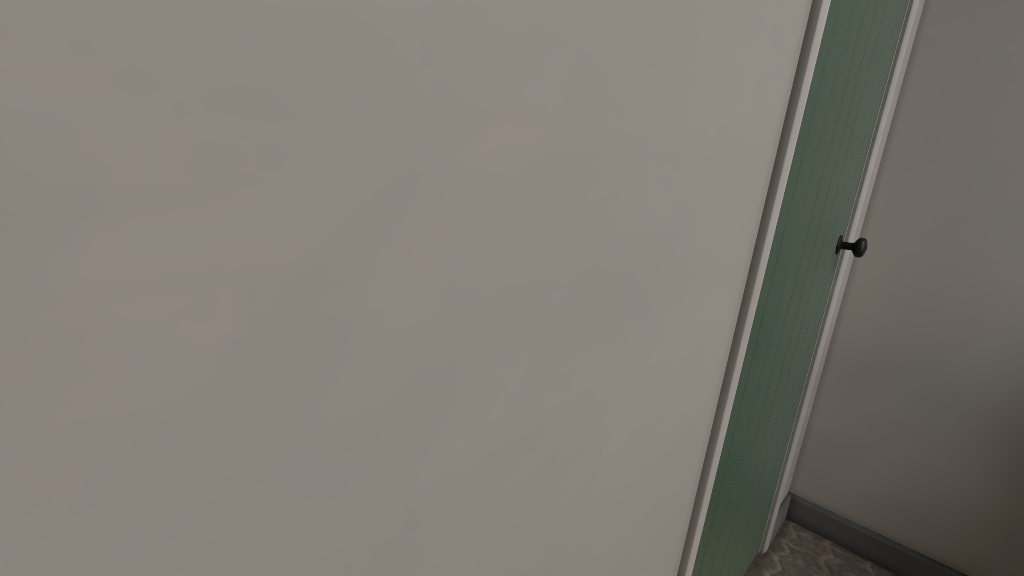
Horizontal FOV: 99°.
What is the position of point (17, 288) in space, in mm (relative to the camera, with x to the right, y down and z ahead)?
(-149, 0, 131)

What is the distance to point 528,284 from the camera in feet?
0.98

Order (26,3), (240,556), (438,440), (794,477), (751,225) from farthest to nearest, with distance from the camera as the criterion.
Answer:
(794,477) > (751,225) > (438,440) > (240,556) > (26,3)

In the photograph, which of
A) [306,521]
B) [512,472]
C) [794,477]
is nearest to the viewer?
[306,521]

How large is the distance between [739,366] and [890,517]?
132.4 centimetres

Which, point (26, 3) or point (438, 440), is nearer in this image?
point (26, 3)

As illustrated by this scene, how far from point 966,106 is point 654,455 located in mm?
1563

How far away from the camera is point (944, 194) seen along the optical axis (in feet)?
4.34

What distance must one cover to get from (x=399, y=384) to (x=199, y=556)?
10.9cm

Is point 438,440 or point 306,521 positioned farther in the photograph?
point 438,440

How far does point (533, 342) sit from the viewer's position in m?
0.32

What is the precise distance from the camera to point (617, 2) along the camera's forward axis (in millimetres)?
301

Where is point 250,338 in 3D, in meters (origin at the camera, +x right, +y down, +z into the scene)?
(-0.109, 0.021, 0.181)

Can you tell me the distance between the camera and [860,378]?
4.849 ft

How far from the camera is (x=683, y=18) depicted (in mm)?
367

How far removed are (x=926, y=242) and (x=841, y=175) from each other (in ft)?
2.06

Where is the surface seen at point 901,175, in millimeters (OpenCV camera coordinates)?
(1240, -358, 1388)

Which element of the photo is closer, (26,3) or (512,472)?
(26,3)

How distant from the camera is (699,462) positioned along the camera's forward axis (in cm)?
69.8

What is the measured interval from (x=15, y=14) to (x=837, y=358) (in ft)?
6.29

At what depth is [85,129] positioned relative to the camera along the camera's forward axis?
134mm

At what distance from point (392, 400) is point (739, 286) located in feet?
1.88

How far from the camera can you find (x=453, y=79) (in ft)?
0.73
